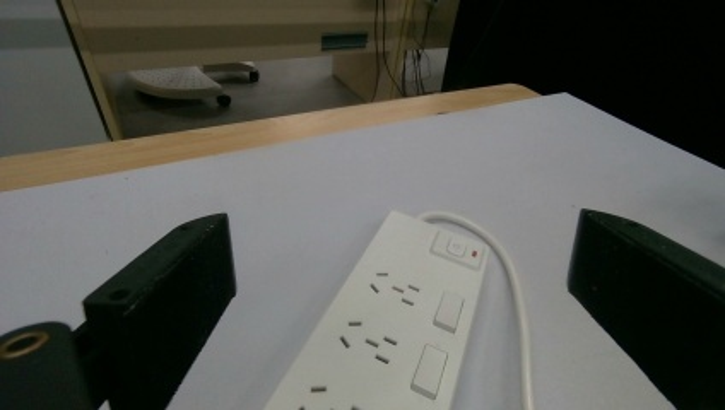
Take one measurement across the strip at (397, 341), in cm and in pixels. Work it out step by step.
Actual span ~ 8.5 cm
Endpoints: (334, 301), (457, 380)
Span in the image = sqrt((457 - 334)**2 + (380 - 301)**2) = 146 px
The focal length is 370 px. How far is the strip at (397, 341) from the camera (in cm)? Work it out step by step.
Distance = focal length * actual span / span in the image = 370 * 8.5 / 146 = 21.5 cm
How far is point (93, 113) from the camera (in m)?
1.189
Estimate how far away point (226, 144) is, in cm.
43.6
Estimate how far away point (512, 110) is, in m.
0.563
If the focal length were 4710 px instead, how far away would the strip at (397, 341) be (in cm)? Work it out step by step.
Distance = focal length * actual span / span in the image = 4710 * 8.5 / 146 = 274.2 cm
